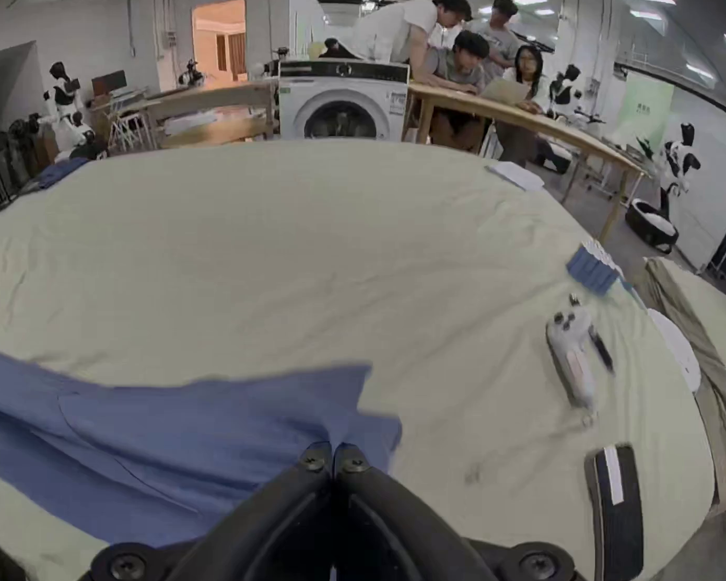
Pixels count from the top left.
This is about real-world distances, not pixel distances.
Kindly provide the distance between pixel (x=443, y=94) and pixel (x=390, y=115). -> Around 276 mm.
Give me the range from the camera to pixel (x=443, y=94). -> Roughly 1184 mm from the viewpoint.
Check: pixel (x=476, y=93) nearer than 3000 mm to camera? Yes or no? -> Yes
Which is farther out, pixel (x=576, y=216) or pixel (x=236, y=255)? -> The more distant is pixel (x=576, y=216).
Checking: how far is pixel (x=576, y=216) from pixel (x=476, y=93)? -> Looks like 1592 mm.
